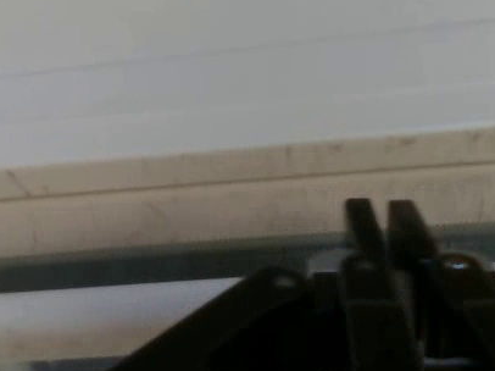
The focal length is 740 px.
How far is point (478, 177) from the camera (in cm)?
25.5
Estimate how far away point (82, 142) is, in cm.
26.3
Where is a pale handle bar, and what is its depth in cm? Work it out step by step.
Pixel: (42, 315)
Edge pixels: (46, 292), (50, 359)
Size in pixels = √((50 - 46)² + (359 - 292)²) = 67 px
Actual size ≈ 2.0 cm
Depth = focal length · actual size / size in pixels = 740 · 2.0 / 67 = 22.1 cm
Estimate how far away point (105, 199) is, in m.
0.266
